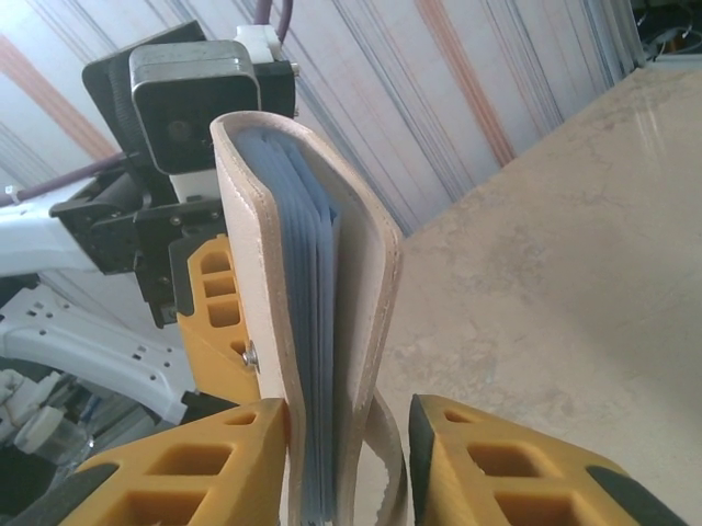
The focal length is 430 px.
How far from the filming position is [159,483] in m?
0.059

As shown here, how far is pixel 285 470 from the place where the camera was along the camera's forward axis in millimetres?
98

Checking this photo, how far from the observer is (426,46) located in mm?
669

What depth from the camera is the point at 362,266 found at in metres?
0.080

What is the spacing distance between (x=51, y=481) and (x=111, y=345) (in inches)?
25.17

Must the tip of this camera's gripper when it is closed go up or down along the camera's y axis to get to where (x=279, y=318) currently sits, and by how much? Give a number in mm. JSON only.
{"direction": "up", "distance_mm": 23}

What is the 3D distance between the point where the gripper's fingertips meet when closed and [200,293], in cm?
8.3

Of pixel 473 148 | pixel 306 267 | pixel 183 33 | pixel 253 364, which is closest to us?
pixel 306 267

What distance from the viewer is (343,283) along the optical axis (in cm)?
8.7

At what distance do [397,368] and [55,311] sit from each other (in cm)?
36.7

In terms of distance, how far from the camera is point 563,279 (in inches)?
18.41

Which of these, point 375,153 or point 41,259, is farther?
point 375,153

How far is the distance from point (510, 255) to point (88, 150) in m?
0.614

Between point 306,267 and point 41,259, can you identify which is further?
point 41,259

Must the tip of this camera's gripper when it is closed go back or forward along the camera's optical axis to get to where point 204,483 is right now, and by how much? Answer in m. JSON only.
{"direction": "back", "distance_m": 0.034}

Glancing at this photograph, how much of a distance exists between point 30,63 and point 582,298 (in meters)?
0.743

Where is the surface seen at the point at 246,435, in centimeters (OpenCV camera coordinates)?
(-1.7, 3.0, 7.3)

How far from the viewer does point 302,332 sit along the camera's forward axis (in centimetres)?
8.7

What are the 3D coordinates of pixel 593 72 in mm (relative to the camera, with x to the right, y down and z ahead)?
(421, -322, 734)

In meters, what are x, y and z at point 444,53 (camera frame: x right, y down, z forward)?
(0.152, -0.328, 0.680)

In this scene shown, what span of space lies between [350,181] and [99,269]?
28.4cm

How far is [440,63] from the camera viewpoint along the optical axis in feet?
2.247

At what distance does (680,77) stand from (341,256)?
0.750m

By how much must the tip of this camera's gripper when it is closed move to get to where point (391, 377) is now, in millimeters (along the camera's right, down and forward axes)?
(50, 105, 419)

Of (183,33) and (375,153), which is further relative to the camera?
(375,153)

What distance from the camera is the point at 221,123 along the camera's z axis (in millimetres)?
112

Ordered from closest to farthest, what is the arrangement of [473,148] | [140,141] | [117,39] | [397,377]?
[140,141], [397,377], [117,39], [473,148]
